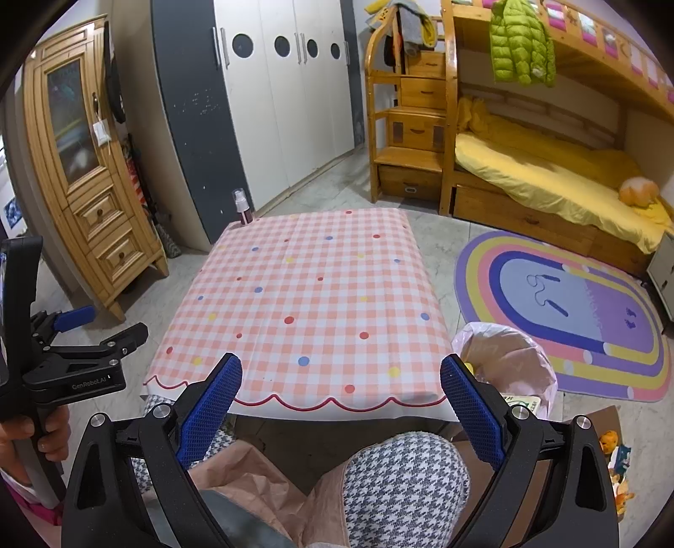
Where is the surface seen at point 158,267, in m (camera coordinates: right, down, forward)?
(-0.998, -0.110, 1.171)

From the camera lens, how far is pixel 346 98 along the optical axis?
201.7 cm

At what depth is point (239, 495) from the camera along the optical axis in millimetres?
238

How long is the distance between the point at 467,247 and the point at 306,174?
4.359 ft

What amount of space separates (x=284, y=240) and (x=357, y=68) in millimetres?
2590

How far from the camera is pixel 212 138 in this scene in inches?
41.28

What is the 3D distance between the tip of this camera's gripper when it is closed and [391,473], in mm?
169

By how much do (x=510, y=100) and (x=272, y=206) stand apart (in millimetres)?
2427

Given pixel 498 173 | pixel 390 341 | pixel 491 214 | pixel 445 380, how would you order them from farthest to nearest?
pixel 491 214, pixel 498 173, pixel 390 341, pixel 445 380

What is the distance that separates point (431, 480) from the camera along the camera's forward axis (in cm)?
18.3

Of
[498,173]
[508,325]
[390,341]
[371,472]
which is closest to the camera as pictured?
[371,472]

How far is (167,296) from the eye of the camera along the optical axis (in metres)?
1.121

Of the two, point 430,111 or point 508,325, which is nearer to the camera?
point 508,325

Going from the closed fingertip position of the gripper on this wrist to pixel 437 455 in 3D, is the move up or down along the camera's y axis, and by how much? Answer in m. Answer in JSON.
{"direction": "down", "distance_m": 0.131}

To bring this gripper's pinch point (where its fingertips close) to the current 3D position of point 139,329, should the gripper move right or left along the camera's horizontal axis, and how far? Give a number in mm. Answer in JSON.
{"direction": "left", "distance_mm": 169}

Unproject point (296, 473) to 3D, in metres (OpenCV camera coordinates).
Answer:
(-0.116, 0.493, 0.553)

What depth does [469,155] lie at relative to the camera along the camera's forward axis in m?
1.117

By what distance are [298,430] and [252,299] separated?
1.453 feet

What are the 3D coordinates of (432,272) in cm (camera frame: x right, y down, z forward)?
(39.4, -6.2, 106.3)

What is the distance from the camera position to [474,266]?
106.5 centimetres

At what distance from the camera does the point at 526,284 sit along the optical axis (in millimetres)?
950

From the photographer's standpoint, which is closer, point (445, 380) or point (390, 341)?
point (445, 380)

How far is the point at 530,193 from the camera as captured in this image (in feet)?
3.343

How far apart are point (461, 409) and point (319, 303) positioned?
12.98 inches

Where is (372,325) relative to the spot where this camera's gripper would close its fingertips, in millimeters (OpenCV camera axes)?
(45, 18, 238)

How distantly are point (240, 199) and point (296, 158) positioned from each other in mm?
1346

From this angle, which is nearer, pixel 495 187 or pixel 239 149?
pixel 495 187
